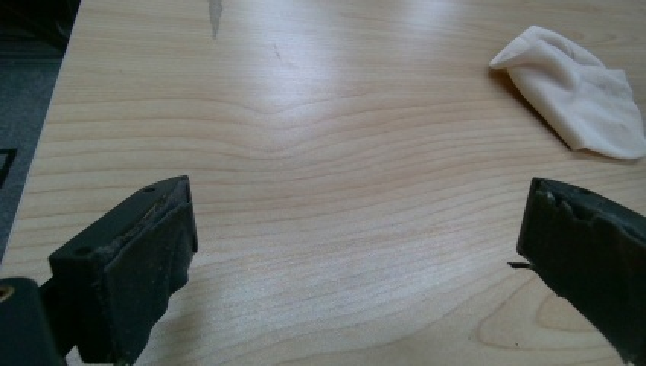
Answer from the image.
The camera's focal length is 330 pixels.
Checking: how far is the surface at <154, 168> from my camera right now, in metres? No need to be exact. 0.13 metres
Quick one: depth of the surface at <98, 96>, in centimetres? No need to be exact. 15 centimetres
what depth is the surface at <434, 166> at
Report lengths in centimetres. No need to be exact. 16 centimetres
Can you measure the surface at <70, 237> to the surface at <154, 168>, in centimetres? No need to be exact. 4 centimetres
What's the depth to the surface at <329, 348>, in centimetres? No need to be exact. 10 centimetres
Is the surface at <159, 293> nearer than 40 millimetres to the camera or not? no
